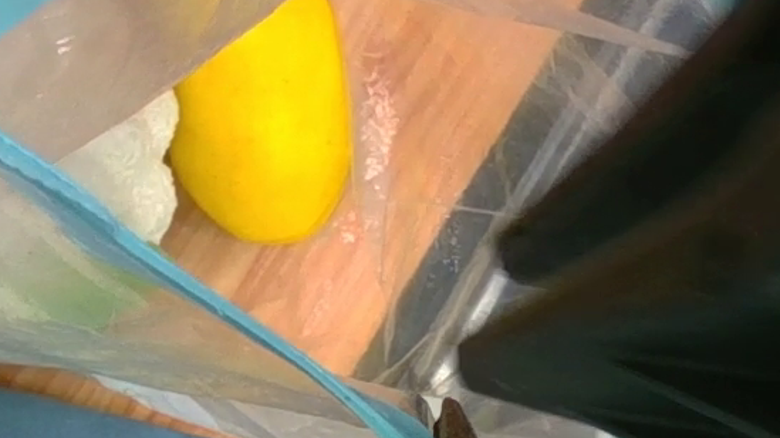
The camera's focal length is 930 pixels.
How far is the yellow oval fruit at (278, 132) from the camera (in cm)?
31.5
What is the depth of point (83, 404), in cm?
29.9
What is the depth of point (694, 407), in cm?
14.4
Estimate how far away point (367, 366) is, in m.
0.410
